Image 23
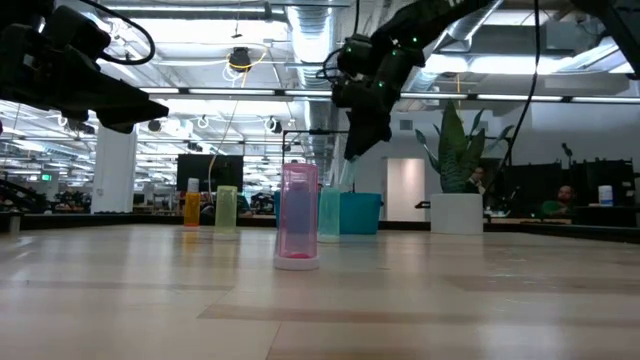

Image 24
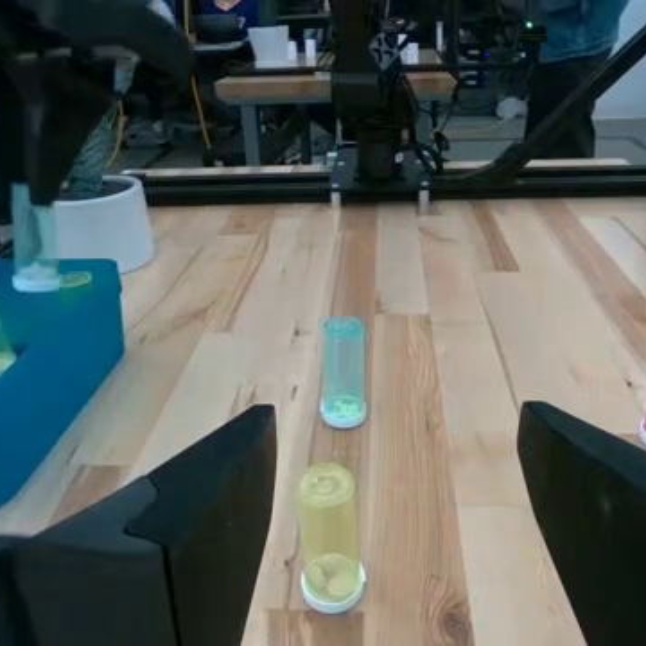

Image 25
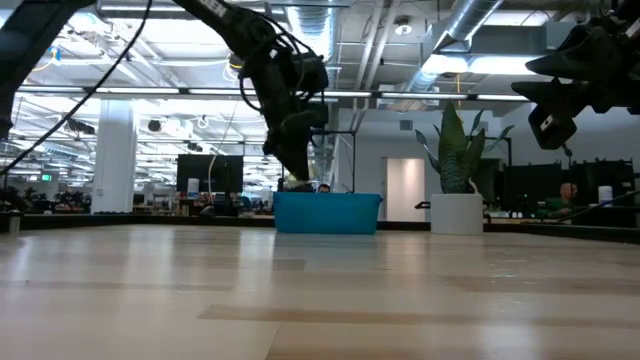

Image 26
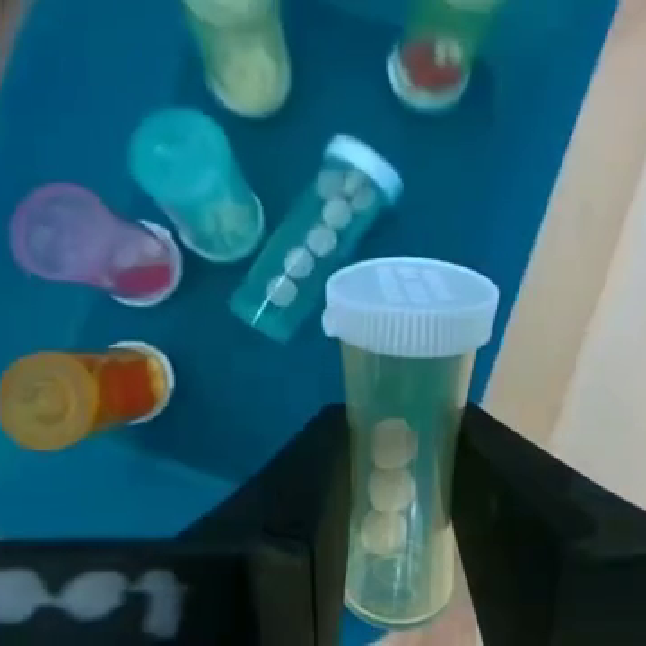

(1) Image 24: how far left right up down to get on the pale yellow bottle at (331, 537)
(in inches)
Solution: 0.7 in left and 3.8 in down.
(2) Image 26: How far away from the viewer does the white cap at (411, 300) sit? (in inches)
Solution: Its depth is about 3.5 in.
